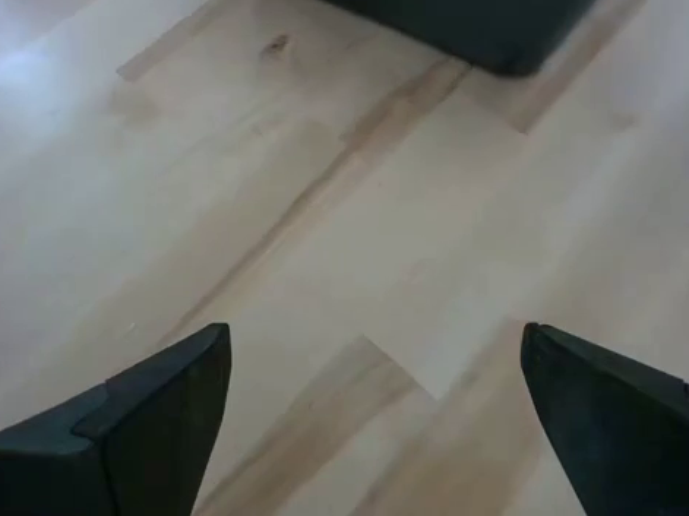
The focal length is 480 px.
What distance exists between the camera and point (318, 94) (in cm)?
23.8

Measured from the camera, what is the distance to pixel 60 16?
24.4cm

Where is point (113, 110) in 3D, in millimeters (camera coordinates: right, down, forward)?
(-113, -72, 228)

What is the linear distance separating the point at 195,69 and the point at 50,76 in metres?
0.071

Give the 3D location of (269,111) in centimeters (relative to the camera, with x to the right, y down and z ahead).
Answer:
(-3.7, -7.2, 23.2)

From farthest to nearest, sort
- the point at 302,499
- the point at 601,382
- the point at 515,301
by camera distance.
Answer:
the point at 515,301, the point at 302,499, the point at 601,382

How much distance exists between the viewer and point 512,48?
22.7cm

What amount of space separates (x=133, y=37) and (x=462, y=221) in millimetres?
192

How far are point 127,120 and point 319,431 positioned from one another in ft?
0.557

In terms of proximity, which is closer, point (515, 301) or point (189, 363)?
point (189, 363)

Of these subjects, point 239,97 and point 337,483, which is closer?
point 337,483

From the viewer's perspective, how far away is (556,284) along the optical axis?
8.34 inches

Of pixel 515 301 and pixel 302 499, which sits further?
pixel 515 301

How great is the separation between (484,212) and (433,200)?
0.024 m

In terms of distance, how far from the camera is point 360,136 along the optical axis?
0.231m

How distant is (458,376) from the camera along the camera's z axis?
0.196 m

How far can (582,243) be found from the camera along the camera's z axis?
0.219 m

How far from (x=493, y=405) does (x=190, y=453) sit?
14.2cm

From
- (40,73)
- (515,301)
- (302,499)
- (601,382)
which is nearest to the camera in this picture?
(601,382)

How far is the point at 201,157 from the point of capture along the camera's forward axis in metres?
0.222

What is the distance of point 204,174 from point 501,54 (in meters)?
0.155

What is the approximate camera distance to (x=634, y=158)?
23.7 cm

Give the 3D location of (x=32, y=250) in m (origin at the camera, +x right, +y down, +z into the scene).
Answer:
(-0.136, -0.003, 0.202)
